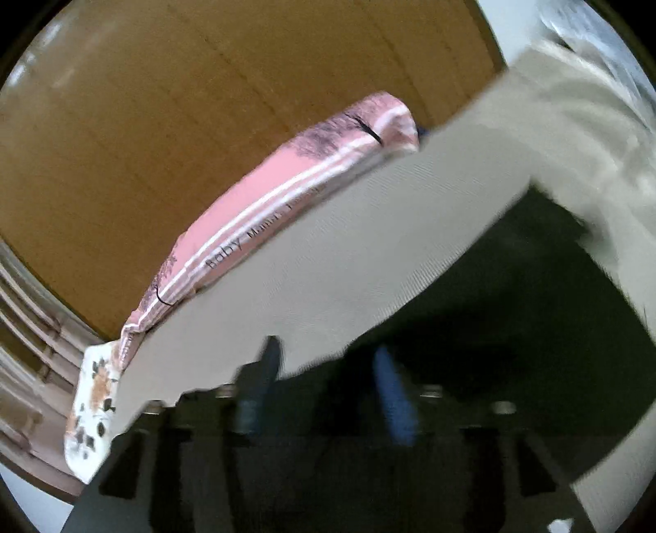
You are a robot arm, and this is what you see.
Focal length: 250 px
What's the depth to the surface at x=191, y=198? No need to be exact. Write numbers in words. Fifty-seven centimetres
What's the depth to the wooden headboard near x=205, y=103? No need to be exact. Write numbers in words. Forty-one centimetres
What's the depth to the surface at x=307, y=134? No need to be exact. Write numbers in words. Forty-three centimetres
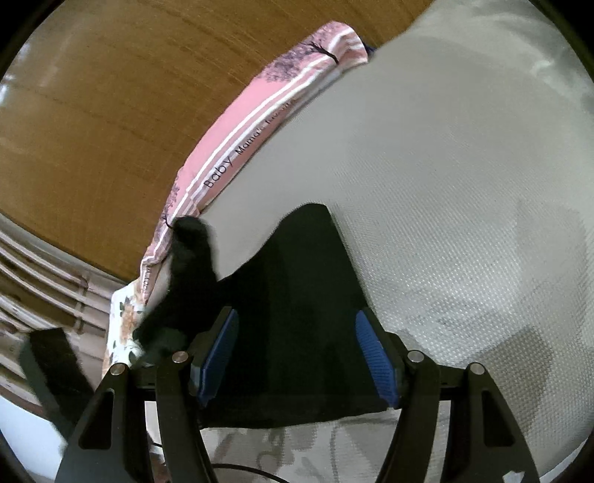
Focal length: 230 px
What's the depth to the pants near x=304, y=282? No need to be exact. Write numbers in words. Twenty-one centimetres
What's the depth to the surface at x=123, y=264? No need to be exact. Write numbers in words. One hundred one centimetres
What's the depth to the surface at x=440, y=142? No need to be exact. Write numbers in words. Seventeen centimetres
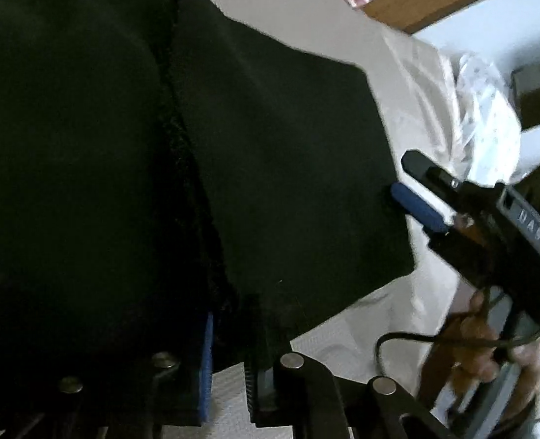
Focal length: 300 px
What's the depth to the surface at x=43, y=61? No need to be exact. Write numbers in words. Nine centimetres
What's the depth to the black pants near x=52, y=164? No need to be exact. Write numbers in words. Nine centimetres
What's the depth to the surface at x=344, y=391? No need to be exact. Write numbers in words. Seven centimetres
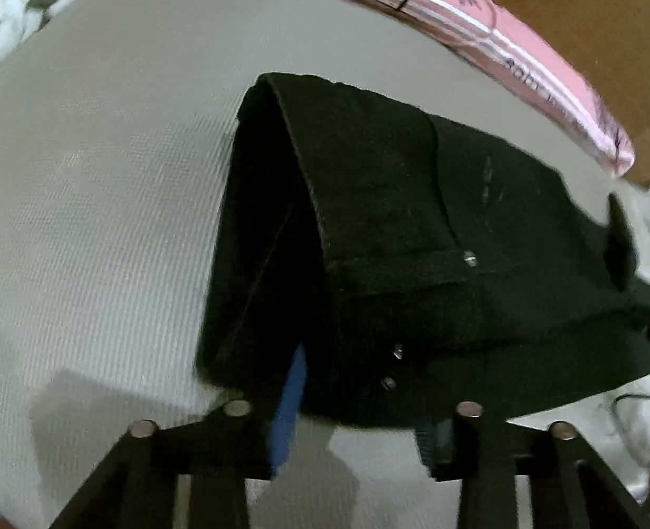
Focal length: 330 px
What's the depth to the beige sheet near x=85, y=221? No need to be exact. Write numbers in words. Fourteen centimetres
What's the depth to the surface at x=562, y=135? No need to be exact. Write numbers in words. Forty-six centimetres
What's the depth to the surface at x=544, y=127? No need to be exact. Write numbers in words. Forty-three centimetres
